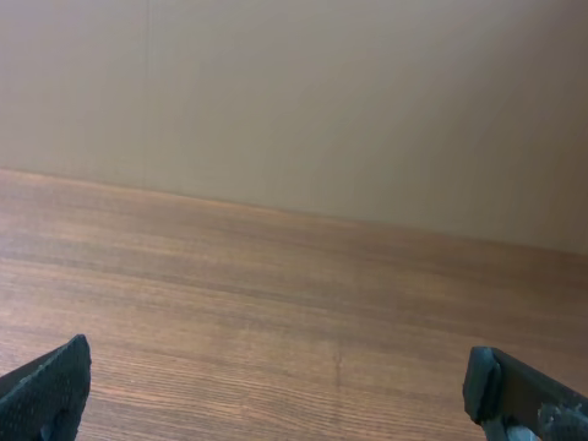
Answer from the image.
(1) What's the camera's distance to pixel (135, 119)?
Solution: Around 22.9 in.
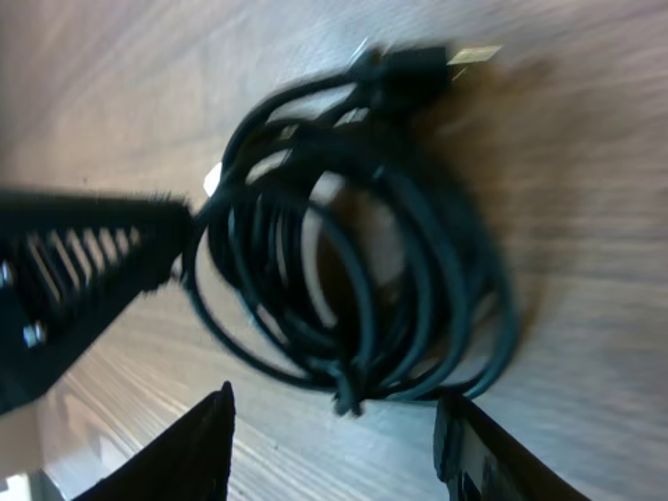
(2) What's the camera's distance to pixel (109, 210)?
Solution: Around 5.8 in.
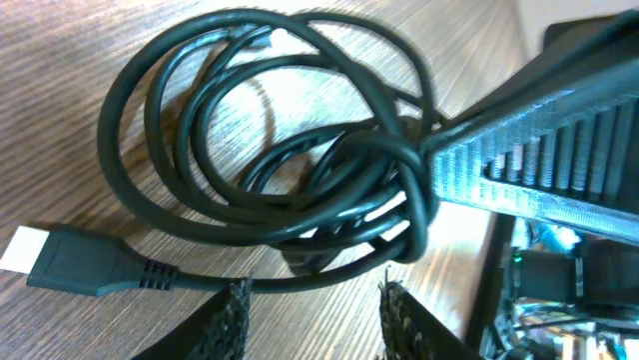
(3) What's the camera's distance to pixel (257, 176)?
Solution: Around 6.8 in.
